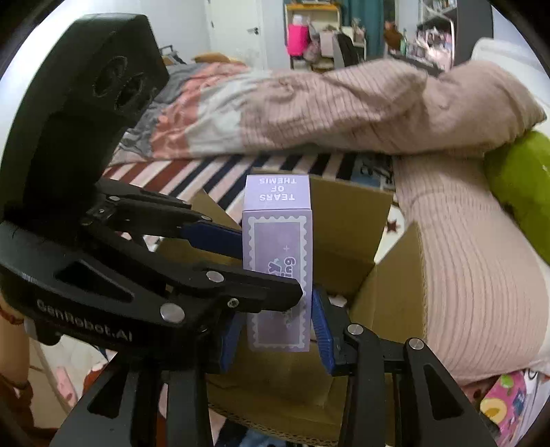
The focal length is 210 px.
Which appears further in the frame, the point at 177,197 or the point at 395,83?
the point at 177,197

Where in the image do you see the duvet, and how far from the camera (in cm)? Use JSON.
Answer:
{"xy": [344, 106], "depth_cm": 33.9}

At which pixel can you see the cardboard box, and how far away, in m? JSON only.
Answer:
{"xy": [388, 299], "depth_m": 0.138}

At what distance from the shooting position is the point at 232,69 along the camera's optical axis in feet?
1.88

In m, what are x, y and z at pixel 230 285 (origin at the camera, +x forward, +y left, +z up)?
(0.081, 0.017, -0.020)

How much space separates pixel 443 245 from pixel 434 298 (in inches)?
3.30

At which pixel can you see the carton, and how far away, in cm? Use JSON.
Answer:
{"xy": [278, 261], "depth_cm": 11.1}

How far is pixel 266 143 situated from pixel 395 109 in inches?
11.18

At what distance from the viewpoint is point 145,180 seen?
0.49m

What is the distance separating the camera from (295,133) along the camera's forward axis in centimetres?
40.0

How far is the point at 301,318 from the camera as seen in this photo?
0.11 meters

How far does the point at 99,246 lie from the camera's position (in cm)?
6.1

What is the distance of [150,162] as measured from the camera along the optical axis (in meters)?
0.55

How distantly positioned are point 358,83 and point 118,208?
43.3cm

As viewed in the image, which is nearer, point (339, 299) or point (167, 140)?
point (339, 299)

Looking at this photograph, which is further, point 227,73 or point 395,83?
point 227,73

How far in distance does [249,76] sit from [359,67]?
33.5 cm

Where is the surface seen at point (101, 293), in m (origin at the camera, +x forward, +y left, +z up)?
(0.048, 0.054, -0.018)

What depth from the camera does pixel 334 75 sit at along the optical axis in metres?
0.37

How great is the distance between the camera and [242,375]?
21.6cm
